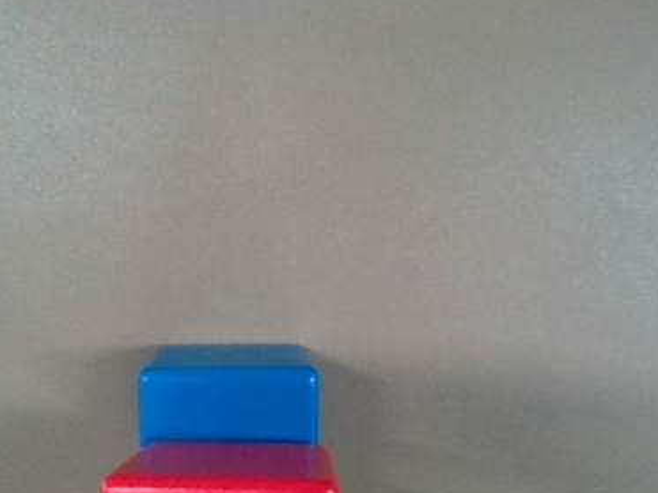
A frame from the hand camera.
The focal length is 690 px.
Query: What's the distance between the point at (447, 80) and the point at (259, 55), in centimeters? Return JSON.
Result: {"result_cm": 6.3}
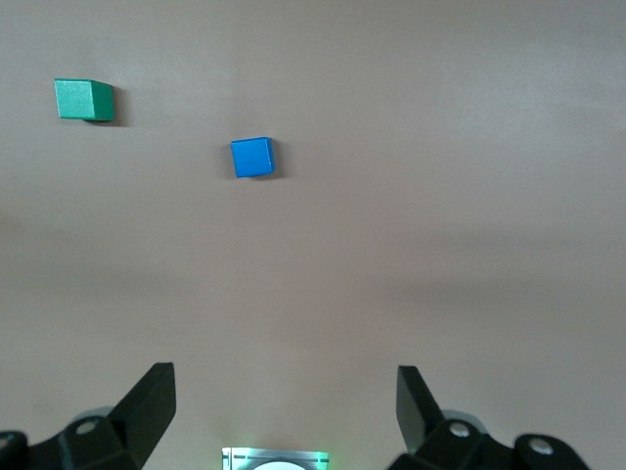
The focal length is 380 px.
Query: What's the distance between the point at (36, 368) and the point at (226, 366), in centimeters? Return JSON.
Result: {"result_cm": 32.9}
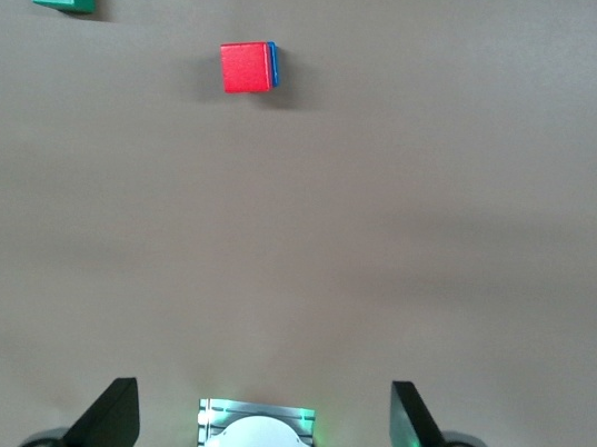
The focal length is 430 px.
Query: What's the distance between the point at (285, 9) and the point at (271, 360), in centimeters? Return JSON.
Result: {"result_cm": 50.7}
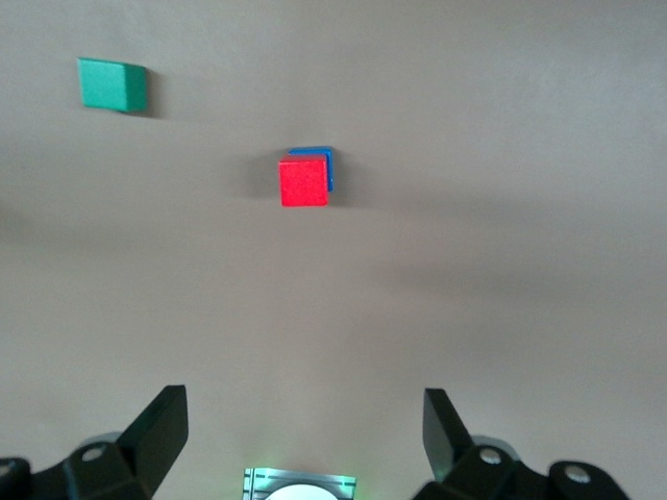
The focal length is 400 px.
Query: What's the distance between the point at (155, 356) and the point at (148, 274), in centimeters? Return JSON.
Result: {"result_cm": 13.7}
